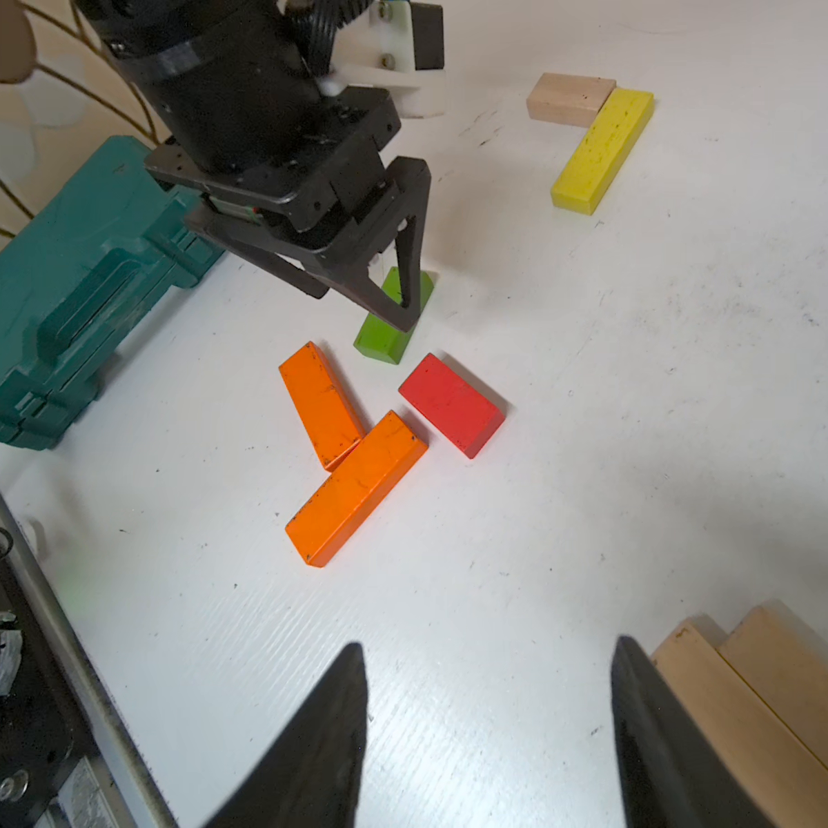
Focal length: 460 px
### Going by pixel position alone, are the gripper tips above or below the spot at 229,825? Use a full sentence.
The gripper tips appear above the spot at 229,825 in the image.

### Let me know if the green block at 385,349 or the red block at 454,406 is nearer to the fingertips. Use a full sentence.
Of the green block at 385,349 and the red block at 454,406, the one the claw is nearest to is the red block.

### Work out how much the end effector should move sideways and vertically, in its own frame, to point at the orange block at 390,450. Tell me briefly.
Move the gripper 5.0 cm left and 5.1 cm down.

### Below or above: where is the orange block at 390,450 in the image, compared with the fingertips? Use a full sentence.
In the image, the orange block at 390,450 is above the fingertips.

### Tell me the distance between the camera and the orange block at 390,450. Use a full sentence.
The distance from the camera to the orange block at 390,450 is 26.4 cm.

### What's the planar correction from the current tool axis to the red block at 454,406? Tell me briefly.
It's 1.3 cm left and 2.9 cm down.

